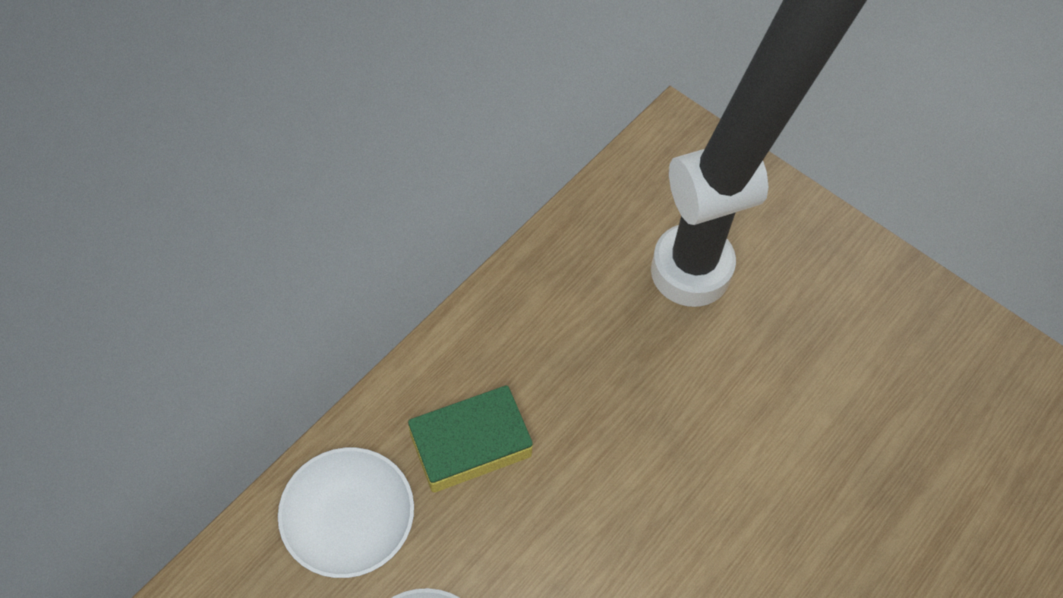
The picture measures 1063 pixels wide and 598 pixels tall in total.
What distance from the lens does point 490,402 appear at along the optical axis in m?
1.009

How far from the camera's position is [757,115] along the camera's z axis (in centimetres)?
82.4

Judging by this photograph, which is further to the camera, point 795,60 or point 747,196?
point 747,196

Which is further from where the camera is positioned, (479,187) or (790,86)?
(479,187)

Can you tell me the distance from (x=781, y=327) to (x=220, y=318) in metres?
1.073

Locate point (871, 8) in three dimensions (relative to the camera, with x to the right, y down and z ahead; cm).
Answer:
(67.2, -57.4, 222.8)

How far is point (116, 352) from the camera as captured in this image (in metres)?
1.819

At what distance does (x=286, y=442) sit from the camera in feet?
5.746

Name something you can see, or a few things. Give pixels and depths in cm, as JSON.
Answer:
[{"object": "bowl", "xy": [345, 512], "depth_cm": 98.4}]

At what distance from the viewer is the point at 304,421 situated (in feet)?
5.805

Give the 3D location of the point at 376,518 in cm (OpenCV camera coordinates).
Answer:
(-13.5, 19.2, 98.2)

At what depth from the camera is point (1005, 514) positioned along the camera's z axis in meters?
1.004

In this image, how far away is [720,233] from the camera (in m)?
1.014

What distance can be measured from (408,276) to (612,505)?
972 mm

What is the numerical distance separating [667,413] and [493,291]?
20.7 cm

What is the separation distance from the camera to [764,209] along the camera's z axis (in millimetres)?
1156

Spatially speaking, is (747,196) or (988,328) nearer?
(747,196)

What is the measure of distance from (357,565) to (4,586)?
0.934 meters
